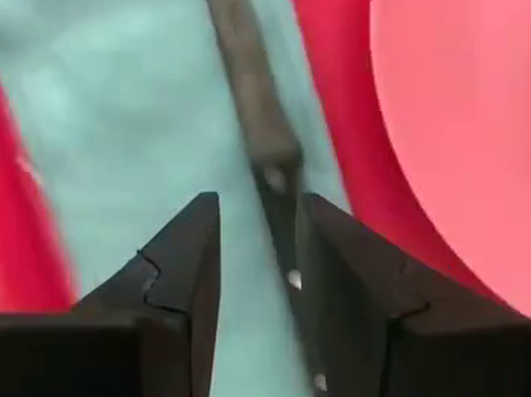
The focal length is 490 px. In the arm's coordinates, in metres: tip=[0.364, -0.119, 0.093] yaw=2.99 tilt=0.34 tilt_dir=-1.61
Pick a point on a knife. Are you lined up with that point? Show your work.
Knife: pixel (239, 84)
Where the gripper would land: (254, 181)
Error right in the picture ≈ -0.006 m
Error up in the picture ≈ 0.038 m
Picture right, in the arm's axes = (cos(yaw), sin(yaw)) = (cos(2.99), sin(2.99)) = (-0.989, 0.151)
Picture up, in the arm's axes = (-sin(yaw), cos(yaw)) = (-0.151, -0.989)
Move = error right · picture right + error up · picture up = -0.006 · (-0.989, 0.151) + 0.038 · (-0.151, -0.989) = (0.000, -0.038) m
Target = tip + move = (0.364, -0.119) + (0.000, -0.038) = (0.364, -0.157) m
Length of the move = √(0.000² + (-0.038)²) = 0.038 m
Lined up (within 0.02 m)? 0.038 ≥ 0.02, so no
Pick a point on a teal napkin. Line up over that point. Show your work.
Teal napkin: pixel (127, 101)
Where the gripper would land: (254, 181)
Error right in the picture ≈ -0.050 m
Error up in the picture ≈ 0.032 m
Picture right, in the arm's axes = (cos(yaw), sin(yaw)) = (cos(2.99), sin(2.99)) = (-0.989, 0.151)
Picture up, in the arm's axes = (-sin(yaw), cos(yaw)) = (-0.151, -0.989)
Move = error right · picture right + error up · picture up = -0.050 · (-0.989, 0.151) + 0.032 · (-0.151, -0.989) = (0.045, -0.039) m
Target = tip + move = (0.364, -0.119) + (0.045, -0.039) = (0.409, -0.158) m
Length of the move = √(0.045² + (-0.039)²) = 0.060 m
Lined up before moving (within 0.02 m)? 0.060 ≥ 0.02, so no
